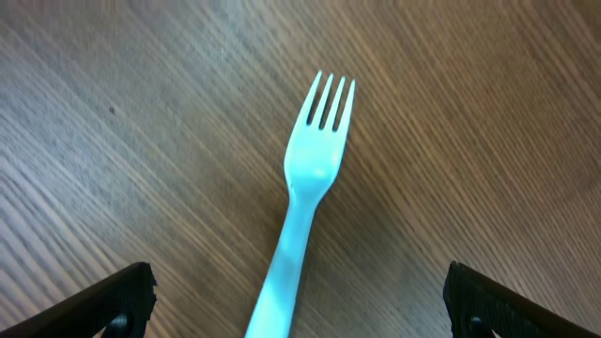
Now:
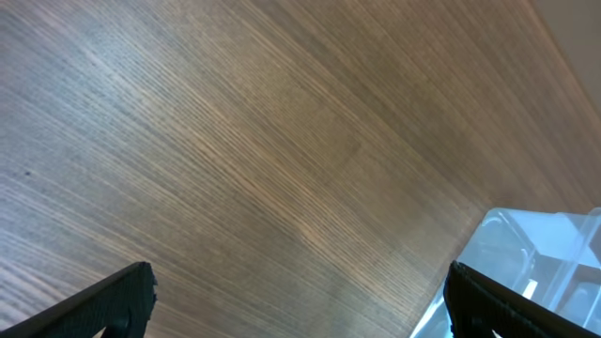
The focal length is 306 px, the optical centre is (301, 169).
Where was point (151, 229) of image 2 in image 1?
[246, 226]
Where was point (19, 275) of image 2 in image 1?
[81, 240]
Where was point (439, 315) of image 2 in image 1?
out of view
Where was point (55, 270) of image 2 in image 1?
[121, 247]
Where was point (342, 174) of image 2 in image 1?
[554, 217]
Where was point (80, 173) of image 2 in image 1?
[173, 124]
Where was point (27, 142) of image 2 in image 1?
[119, 66]
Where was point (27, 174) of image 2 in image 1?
[111, 110]
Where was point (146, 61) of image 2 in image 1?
out of view
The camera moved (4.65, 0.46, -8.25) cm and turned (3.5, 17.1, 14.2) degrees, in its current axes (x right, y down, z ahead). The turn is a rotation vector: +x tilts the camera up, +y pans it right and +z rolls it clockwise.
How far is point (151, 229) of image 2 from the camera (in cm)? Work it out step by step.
Same point in image 1: (246, 226)
Lens distortion: small
With the camera's turn undone = (246, 226) rotated by (-3.5, -17.1, -14.2) degrees = (163, 278)
Parallax in y = 278 - 229 = 49 px
Pixels from centre = 278 - 169 = 109 px
Depth = (focal length * move down - pixels from centre * move ahead) / parallax = (306 * 0.46 - 109 * (-8.25)) / 49 = (140.76 - (-899.25)) / 49 = 1040.01 / 49 = 21.2 cm
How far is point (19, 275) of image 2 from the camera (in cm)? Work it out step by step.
Same point in image 1: (81, 240)
Lens distortion: small
With the camera's turn undone = (81, 240) rotated by (-3.5, -17.1, -14.2) degrees = (-70, 372)
Parallax in y = 372 - 275 = 97 px
Pixels from centre = 372 - 169 = 203 px
Depth = (focal length * move down - pixels from centre * move ahead) / parallax = (306 * 0.46 - 203 * (-8.25)) / 97 = (140.76 - (-1674.75)) / 97 = 1815.51 / 97 = 18.7 cm
